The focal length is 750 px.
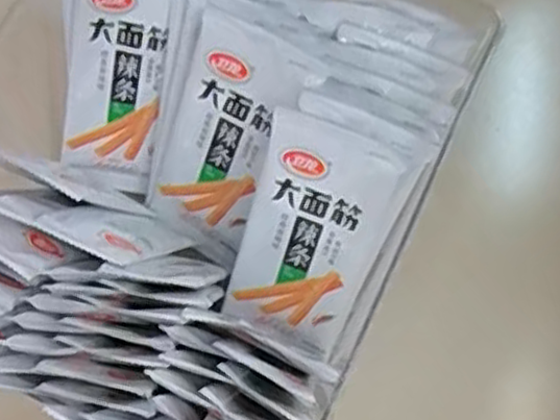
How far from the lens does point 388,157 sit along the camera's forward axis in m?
0.408

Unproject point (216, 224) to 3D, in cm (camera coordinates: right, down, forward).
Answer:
(-4.2, 1.0, 49.2)

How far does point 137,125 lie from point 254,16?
116 mm

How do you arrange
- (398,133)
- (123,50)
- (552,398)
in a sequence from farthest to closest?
(552,398), (123,50), (398,133)

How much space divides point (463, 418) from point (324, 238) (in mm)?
179

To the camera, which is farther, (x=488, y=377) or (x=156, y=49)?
(x=488, y=377)

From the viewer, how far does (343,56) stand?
44.1 centimetres

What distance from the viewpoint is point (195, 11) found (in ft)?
1.428

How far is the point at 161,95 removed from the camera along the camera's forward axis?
1.572 ft

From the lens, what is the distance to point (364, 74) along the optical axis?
43.7cm

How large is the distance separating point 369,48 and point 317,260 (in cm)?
12.5

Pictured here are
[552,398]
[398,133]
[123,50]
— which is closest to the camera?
[398,133]

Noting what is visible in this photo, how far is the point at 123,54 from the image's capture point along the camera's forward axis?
0.465 metres

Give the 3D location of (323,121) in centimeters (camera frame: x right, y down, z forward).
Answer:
(2.3, -4.7, 41.2)

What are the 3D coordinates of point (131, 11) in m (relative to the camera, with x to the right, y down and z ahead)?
(-0.088, -0.117, 0.451)

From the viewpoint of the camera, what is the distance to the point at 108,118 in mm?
484

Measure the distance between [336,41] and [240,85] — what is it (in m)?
0.061

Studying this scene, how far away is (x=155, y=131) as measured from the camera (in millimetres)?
495

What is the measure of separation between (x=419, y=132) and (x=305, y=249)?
0.092 metres

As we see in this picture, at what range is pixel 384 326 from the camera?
51.5 centimetres

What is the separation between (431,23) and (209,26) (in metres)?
0.125
